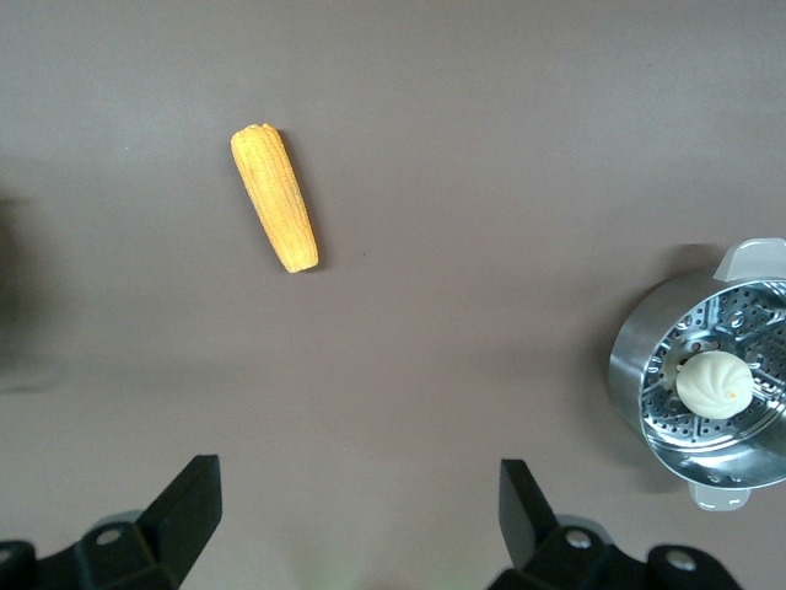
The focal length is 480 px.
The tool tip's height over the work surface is 389mm.
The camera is 534mm above the work surface.
